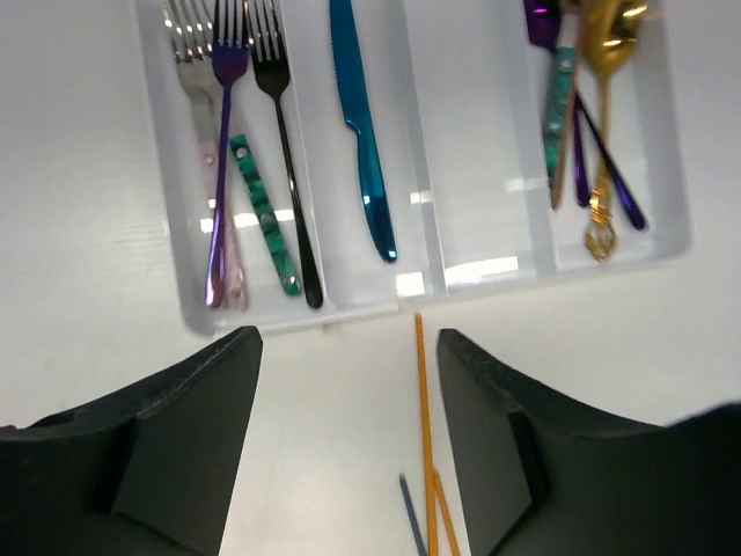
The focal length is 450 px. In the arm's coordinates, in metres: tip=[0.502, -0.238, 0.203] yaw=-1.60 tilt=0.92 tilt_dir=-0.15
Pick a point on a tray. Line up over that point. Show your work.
Tray: pixel (470, 173)
Spot straight below the gripper: (321, 316)
Gap right in the image ≈ 0.107 m
Gap up in the image ≈ 0.105 m
Image right, in the arm's axes = (cos(yaw), sin(yaw)) = (cos(-1.60), sin(-1.60)) = (-0.029, -1.000)
Image up, in the arm's axes = (-sin(yaw), cos(yaw)) = (1.000, -0.029)
Move = gap right · image right + gap up · image up = 0.107 · (-0.029, -1.000) + 0.105 · (1.000, -0.029) = (0.102, -0.110) m
New position = tip + move = (0.502, -0.238) + (0.102, -0.110) = (0.604, -0.348) m
Length of the move = √(0.102² + (-0.110)²) = 0.150 m
Already lined up (within 0.02 m)? 0.150 ≥ 0.02, so no
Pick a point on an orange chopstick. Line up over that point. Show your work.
Orange chopstick: pixel (426, 430)
Spot straight below the gripper: (321, 316)
Gap right in the image ≈ 0.077 m
Gap up in the image ≈ -0.084 m
Image right, in the arm's axes = (cos(yaw), sin(yaw)) = (cos(-1.60), sin(-1.60)) = (-0.029, -1.000)
Image up, in the arm's axes = (-sin(yaw), cos(yaw)) = (1.000, -0.029)
Move = gap right · image right + gap up · image up = 0.077 · (-0.029, -1.000) + (-0.084) · (1.000, -0.029) = (-0.086, -0.075) m
New position = tip + move = (0.502, -0.238) + (-0.086, -0.075) = (0.416, -0.313) m
Length of the move = √((-0.086)² + (-0.075)²) = 0.114 m
Already lined up (within 0.02 m)? 0.114 ≥ 0.02, so no
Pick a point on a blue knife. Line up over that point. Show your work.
Blue knife: pixel (359, 127)
Spot straight below the gripper: (321, 316)
Gap right in the image ≈ 0.025 m
Gap up in the image ≈ 0.133 m
Image right, in the arm's axes = (cos(yaw), sin(yaw)) = (cos(-1.60), sin(-1.60)) = (-0.029, -1.000)
Image up, in the arm's axes = (-sin(yaw), cos(yaw)) = (1.000, -0.029)
Move = gap right · image right + gap up · image up = 0.025 · (-0.029, -1.000) + 0.133 · (1.000, -0.029) = (0.132, -0.029) m
New position = tip + move = (0.502, -0.238) + (0.132, -0.029) = (0.634, -0.267) m
Length of the move = √(0.132² + (-0.029)²) = 0.135 m
Already lined up (within 0.02 m)? 0.135 ≥ 0.02, so no
